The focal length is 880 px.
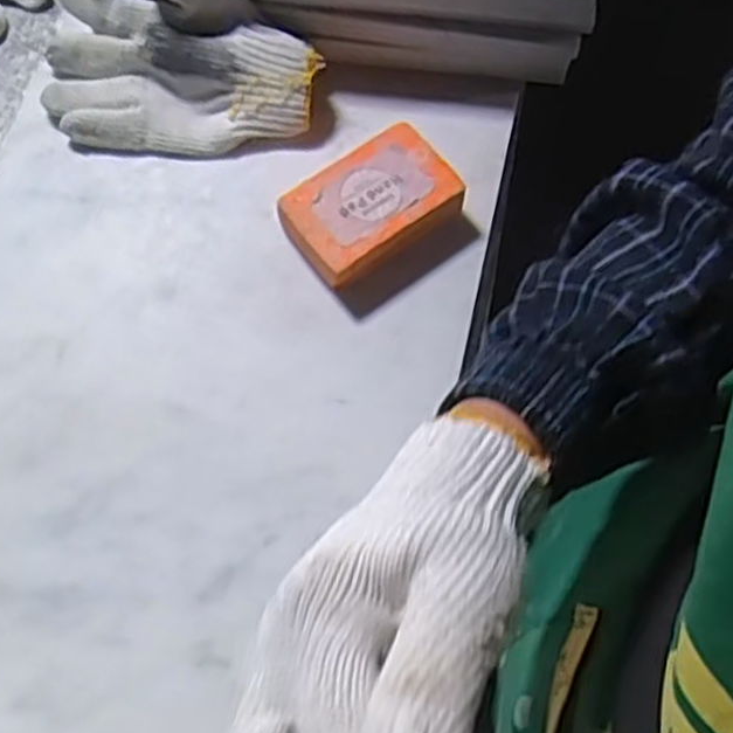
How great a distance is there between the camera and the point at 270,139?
0.53 metres

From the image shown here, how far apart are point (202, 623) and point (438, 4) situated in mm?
363

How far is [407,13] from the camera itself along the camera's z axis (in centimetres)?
51.4

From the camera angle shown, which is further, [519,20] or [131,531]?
[519,20]

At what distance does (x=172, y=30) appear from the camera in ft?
1.65

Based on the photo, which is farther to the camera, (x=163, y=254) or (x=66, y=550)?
(x=163, y=254)

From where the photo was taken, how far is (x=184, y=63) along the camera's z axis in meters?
0.51

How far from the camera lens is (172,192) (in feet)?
1.71

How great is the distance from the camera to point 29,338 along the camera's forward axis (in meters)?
0.49

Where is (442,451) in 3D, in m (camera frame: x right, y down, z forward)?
(0.025, 0.027, 0.292)

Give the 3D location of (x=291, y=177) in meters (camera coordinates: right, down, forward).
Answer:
(-0.045, -0.115, 0.525)

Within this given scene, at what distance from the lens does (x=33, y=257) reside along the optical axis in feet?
1.66

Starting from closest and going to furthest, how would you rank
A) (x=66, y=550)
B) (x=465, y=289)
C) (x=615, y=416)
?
(x=615, y=416)
(x=66, y=550)
(x=465, y=289)

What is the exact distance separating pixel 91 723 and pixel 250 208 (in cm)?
28.2

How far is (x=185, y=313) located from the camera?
1.622 feet

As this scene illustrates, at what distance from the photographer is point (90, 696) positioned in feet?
1.40

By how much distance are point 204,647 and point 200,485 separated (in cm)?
7.8

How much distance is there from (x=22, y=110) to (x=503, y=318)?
37.0cm

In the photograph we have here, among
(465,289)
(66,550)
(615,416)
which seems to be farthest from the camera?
(465,289)

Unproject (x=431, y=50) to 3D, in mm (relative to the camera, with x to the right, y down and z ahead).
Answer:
(40, -195, 533)

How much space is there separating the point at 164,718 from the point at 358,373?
0.19 metres

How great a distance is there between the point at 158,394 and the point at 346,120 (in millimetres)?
206

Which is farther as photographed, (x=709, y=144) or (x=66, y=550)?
(x=66, y=550)
